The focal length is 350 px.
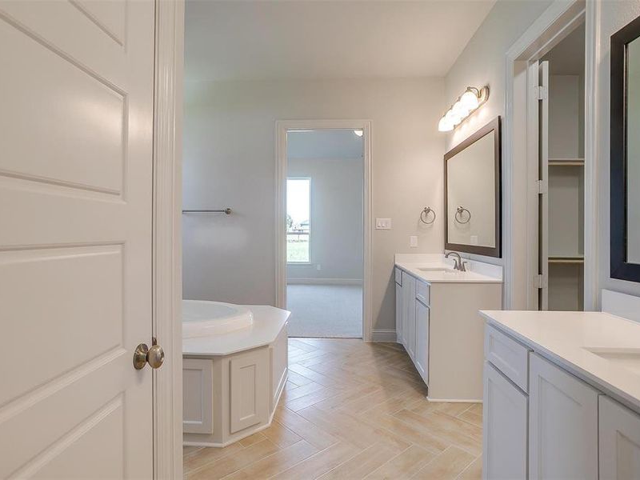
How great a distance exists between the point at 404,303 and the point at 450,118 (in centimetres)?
173

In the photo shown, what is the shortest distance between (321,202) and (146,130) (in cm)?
699

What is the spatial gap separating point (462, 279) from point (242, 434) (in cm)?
173

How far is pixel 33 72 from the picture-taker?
52cm

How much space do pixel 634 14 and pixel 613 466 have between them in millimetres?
1480

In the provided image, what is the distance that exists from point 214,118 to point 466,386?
345cm

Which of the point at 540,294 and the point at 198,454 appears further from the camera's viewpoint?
the point at 540,294

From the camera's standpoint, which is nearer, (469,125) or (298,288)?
(469,125)

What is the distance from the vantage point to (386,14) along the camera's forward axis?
8.65 feet

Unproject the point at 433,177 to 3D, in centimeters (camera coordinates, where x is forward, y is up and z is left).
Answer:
(369, 65, -117)

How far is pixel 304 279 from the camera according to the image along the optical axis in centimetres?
789

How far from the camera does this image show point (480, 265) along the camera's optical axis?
9.13ft

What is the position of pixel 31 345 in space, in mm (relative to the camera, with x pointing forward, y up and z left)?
(524, -164, 449)

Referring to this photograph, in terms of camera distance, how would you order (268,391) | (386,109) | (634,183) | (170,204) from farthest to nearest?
1. (386,109)
2. (268,391)
3. (634,183)
4. (170,204)

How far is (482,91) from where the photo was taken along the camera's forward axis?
9.02 ft

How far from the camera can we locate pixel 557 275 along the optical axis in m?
2.92

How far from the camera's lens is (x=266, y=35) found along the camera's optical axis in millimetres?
2922

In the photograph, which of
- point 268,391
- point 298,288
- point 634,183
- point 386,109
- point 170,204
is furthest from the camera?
point 298,288

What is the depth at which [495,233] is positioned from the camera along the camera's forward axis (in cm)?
251

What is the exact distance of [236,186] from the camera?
12.4 ft

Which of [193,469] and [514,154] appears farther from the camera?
[514,154]

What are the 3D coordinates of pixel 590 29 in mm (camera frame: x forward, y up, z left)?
(1486, 868, -1113)

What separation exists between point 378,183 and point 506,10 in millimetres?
1727
